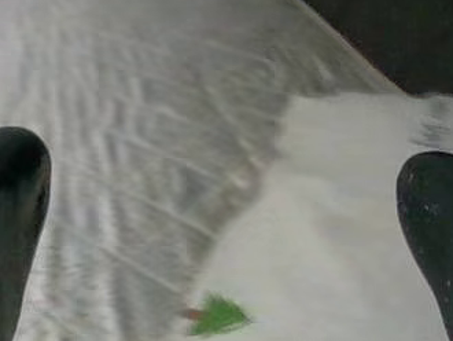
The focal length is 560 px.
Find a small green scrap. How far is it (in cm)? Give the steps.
Pixel: (217, 316)
Endpoints: (189, 318), (243, 310)
Span in pixels = sqrt((243 - 189)**2 + (318 - 310)**2) = 55 px
Actual span ~ 4.0 cm
Distance from the camera = focal length * actual span / span in pixels = 560 * 4.0 / 55 = 40.7 cm
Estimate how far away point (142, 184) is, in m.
0.701
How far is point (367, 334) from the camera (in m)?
0.342
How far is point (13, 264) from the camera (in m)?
0.086
